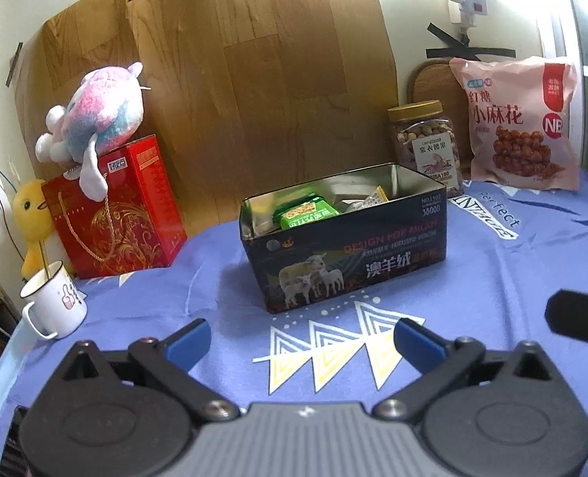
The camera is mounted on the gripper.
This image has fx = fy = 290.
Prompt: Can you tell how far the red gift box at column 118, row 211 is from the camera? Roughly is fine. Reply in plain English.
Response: That's 382 mm.

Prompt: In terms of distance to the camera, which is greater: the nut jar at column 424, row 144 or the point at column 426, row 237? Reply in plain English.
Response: I think the nut jar at column 424, row 144.

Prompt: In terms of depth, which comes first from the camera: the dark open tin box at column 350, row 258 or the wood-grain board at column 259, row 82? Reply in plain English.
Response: It looks like the dark open tin box is nearer.

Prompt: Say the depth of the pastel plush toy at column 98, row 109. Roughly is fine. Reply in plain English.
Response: Approximately 300 mm.

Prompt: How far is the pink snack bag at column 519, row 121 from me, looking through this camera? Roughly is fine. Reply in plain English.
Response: 335 mm, roughly.

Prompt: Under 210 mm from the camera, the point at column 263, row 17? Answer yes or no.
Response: No

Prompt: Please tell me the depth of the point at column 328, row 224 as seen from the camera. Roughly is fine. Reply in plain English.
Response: About 247 mm from the camera.

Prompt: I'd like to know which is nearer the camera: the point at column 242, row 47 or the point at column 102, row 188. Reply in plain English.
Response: Should be the point at column 102, row 188.

